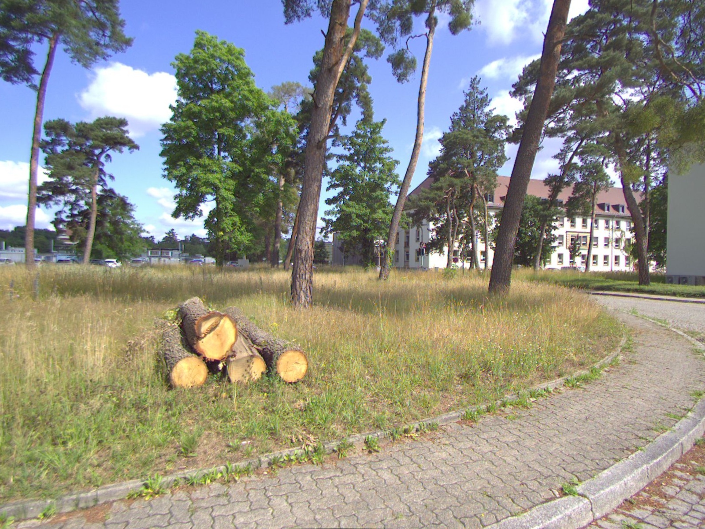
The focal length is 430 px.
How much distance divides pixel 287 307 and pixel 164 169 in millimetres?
29116

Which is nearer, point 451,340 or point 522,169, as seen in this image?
point 451,340

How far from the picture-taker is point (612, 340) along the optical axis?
315 inches

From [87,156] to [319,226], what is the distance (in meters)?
20.4

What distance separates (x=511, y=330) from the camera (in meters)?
6.02

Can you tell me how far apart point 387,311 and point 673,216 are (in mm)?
39218

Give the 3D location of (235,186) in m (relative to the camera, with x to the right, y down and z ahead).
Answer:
(-9.26, -5.89, 33.99)

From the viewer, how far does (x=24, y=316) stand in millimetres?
5437

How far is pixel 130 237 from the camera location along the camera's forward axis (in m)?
59.3

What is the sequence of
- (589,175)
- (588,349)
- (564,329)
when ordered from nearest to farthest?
(588,349) < (564,329) < (589,175)

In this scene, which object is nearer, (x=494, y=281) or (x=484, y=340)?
(x=484, y=340)

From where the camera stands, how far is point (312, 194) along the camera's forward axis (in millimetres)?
9262

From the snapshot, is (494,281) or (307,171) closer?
(307,171)

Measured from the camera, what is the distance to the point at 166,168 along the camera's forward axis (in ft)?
107

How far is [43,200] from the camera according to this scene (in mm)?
34894

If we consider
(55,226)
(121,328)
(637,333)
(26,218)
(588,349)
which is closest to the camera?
(121,328)

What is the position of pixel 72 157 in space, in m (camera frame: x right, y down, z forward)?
(-22.19, -8.15, 33.86)

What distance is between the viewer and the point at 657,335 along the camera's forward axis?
917cm

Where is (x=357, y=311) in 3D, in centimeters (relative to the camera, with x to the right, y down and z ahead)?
(10, 97, 938)

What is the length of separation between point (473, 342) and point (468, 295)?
239 inches

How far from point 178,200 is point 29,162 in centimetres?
926

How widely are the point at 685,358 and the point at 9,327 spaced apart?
956 centimetres

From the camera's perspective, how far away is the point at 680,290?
23.9 m
